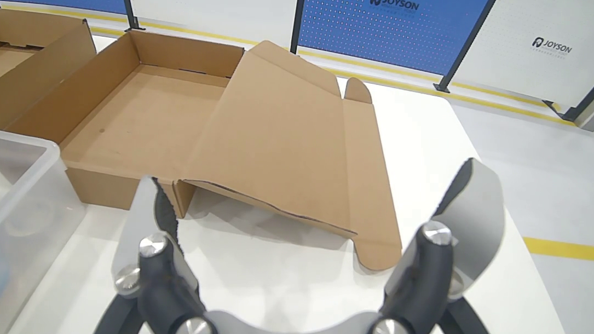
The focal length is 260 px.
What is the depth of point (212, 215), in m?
0.310
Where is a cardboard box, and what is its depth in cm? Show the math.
Position in the image: (275, 138)
Opposite edges: (50, 92), (386, 171)
Apparent size = √((386 - 50)² + (171 - 92)²) = 345 px
Real size ≈ 48.2 cm
Depth = focal length × real size / apparent size = 260 × 48.2 / 345 = 36.3 cm
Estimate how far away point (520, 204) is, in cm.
151.5
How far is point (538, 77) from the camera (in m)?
2.300
